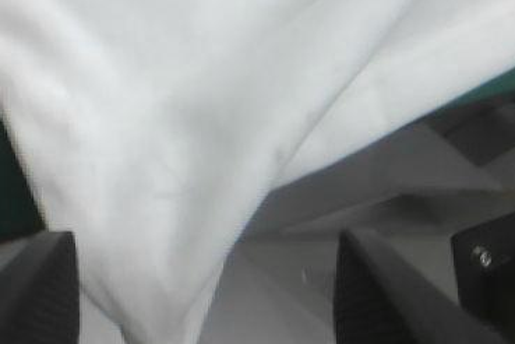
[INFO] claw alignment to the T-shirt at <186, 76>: left: 0.7 centimeters, up: 0.4 centimeters
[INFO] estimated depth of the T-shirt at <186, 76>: 20.8 centimeters
